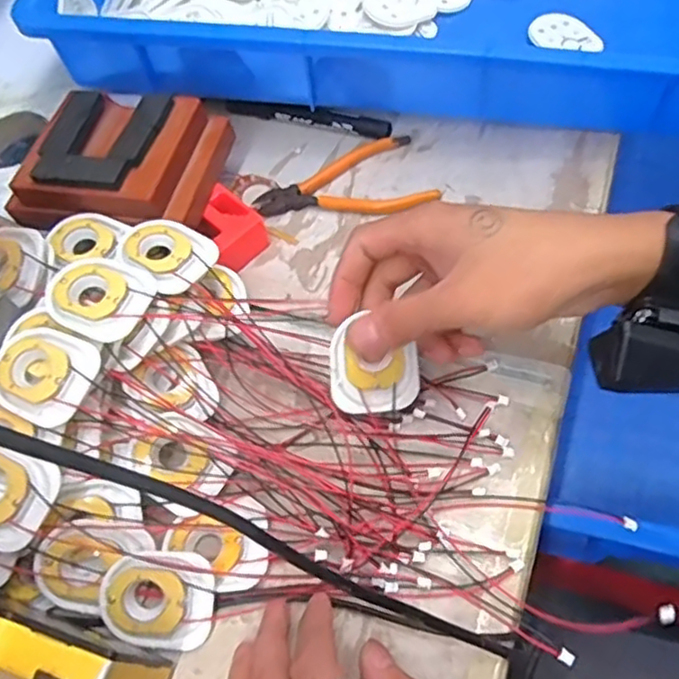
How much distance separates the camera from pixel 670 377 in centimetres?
31.5

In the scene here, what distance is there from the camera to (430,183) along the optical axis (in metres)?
0.481

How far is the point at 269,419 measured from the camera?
0.405 m

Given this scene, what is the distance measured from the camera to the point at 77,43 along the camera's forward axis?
482mm

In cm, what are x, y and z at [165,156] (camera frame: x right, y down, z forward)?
(-11.5, -12.1, 43.7)

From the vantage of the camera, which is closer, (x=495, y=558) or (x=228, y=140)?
(x=495, y=558)

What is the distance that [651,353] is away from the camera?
0.309 m

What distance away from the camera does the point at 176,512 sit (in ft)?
1.240

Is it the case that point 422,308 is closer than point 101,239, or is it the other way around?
point 422,308

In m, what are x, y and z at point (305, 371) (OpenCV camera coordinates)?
(-0.021, 0.020, 0.409)

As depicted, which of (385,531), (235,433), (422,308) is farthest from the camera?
(235,433)

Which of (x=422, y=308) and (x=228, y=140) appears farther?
(x=228, y=140)

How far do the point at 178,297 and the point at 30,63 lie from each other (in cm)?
30.9

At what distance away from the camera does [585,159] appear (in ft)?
1.514

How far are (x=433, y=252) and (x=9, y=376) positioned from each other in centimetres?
24.0

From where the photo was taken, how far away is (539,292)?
1.010ft

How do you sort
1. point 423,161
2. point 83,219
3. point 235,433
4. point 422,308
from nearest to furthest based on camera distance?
point 422,308 → point 235,433 → point 83,219 → point 423,161

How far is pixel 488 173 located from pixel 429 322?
0.202m

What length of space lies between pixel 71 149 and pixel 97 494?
224mm

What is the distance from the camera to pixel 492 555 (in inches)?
13.73

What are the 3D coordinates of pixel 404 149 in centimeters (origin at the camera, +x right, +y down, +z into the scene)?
(5.0, -14.5, 49.4)

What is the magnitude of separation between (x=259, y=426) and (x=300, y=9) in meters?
0.329

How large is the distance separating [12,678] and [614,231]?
1.068 feet
